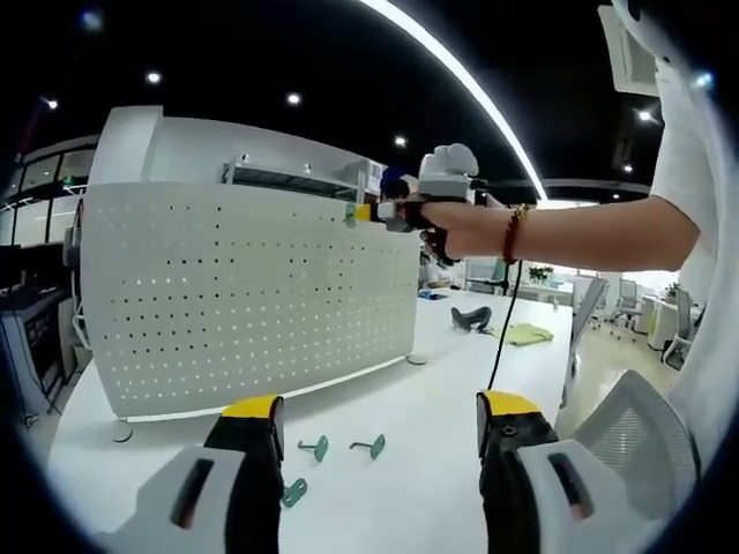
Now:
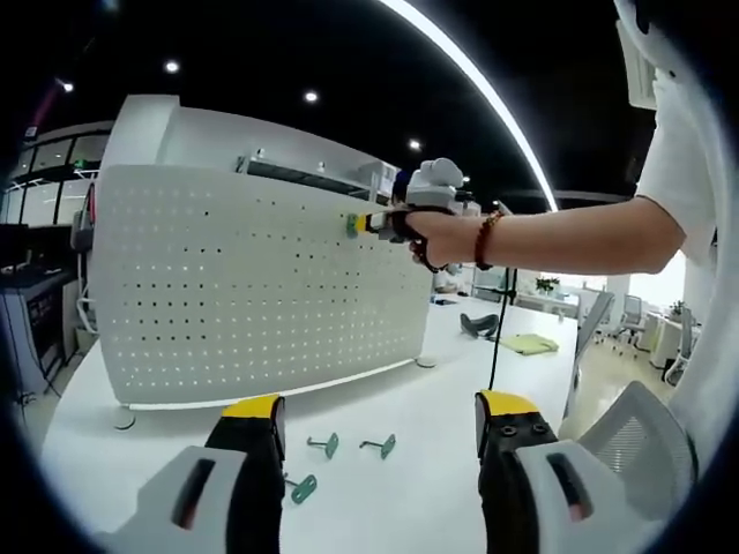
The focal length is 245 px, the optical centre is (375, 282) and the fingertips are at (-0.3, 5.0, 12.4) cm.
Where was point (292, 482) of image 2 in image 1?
[283, 485]
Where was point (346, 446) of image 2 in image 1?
[336, 448]
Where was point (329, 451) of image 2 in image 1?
[319, 454]
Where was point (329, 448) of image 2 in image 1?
[318, 451]
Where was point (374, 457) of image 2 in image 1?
[364, 458]
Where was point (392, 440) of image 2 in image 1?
[381, 440]
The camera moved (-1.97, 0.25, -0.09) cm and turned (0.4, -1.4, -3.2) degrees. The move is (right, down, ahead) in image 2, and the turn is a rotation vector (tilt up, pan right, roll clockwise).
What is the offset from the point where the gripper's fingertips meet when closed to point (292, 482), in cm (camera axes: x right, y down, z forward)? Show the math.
Match in image 1: (283, 485)
Lens distortion: too large to triangulate
Estimated depth: about 20.5 cm
Right of the camera: about -9.9 cm
Down from the camera: about 23.7 cm
Offset = (right, down, depth) - fingertips = (-9.9, 23.7, 20.5) - (-0.3, 5.0, 12.4) = (-9.6, 18.7, 8.1) cm
Between the fingers? no
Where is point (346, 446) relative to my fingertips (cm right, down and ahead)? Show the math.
Match in image 1: (336, 448)
Lens distortion: too large to triangulate
Estimated depth: about 29.2 cm
Right of the camera: about -4.1 cm
Down from the camera: about 23.5 cm
Offset = (right, down, depth) - fingertips = (-4.1, 23.5, 29.2) - (-0.3, 5.0, 12.4) = (-3.8, 18.5, 16.8) cm
Between the fingers? no
